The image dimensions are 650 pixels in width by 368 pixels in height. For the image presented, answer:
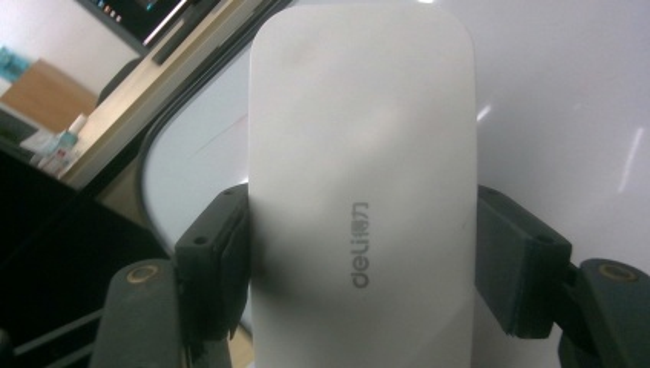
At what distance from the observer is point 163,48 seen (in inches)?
54.25

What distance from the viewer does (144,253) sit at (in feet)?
3.624

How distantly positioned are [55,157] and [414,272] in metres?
1.510

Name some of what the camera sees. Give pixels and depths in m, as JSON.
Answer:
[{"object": "white eraser", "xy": [361, 190], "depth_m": 0.091}]

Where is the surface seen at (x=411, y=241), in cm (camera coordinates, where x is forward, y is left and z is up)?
(9.0, -2.3, -1.6)

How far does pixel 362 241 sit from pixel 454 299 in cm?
3.0

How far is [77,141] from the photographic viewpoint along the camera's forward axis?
4.578 ft

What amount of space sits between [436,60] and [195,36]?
138.9 centimetres

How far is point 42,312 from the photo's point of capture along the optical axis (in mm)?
983

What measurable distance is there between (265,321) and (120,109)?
1458 millimetres

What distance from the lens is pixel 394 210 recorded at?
0.090 meters

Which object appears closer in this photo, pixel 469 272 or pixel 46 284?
pixel 469 272

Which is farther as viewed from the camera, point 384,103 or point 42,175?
point 42,175

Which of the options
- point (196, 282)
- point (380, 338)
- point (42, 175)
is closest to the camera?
point (196, 282)

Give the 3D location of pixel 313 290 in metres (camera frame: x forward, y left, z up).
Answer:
(0.091, 0.003, -0.029)

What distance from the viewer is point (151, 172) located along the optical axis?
120 mm

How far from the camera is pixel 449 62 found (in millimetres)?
92

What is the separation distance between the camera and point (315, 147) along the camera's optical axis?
0.300 feet
